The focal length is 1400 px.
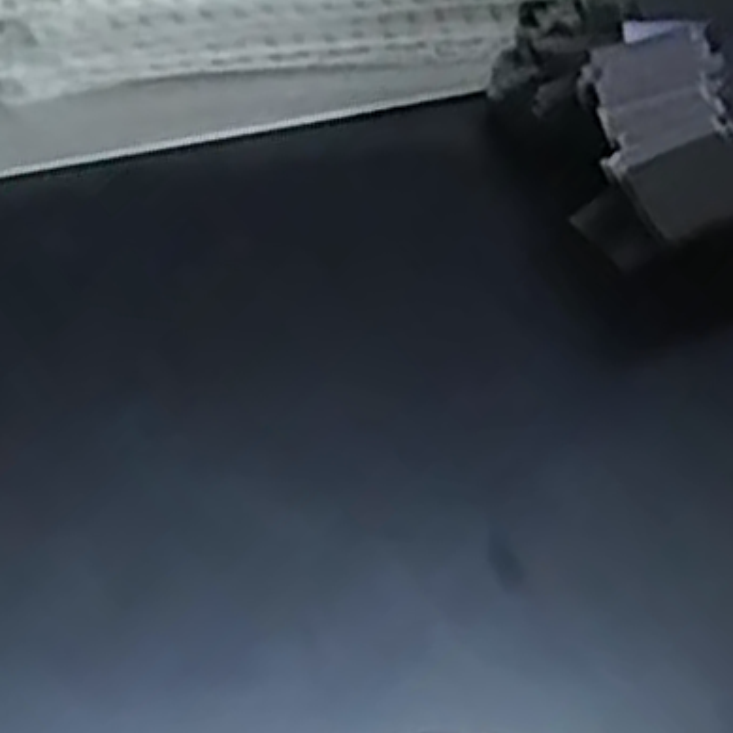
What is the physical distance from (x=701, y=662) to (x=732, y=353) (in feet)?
0.290

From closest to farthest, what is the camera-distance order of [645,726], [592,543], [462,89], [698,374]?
[645,726] < [592,543] < [698,374] < [462,89]

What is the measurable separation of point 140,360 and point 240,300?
32 millimetres

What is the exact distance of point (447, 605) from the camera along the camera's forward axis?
0.941 feet

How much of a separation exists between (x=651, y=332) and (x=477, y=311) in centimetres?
4.4

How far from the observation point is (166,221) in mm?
350

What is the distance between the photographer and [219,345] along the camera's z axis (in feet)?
1.066

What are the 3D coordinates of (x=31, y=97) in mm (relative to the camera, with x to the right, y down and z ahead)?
(-88, -70, 367)

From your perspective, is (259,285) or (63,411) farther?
(259,285)

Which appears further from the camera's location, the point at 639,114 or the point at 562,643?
the point at 639,114

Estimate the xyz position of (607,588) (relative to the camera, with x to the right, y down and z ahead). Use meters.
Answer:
(0.051, 0.047, 0.296)

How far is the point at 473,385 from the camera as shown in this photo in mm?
326

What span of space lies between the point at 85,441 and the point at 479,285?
0.105m

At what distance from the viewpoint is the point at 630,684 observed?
0.278m

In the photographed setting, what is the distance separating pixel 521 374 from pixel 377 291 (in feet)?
0.133

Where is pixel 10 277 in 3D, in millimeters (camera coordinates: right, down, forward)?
(-84, -21, 328)

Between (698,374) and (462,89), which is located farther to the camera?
(462,89)

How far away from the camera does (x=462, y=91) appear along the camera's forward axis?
385mm

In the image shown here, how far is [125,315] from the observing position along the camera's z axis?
1.079ft

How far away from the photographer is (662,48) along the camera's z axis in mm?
325

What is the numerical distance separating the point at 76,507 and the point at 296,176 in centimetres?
11.5

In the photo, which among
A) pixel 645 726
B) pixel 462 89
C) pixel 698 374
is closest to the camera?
pixel 645 726

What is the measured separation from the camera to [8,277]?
1.074 ft
